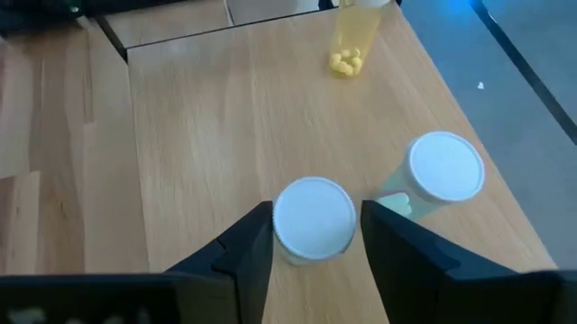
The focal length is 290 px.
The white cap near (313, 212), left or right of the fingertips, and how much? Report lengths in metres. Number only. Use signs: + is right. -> -0.004
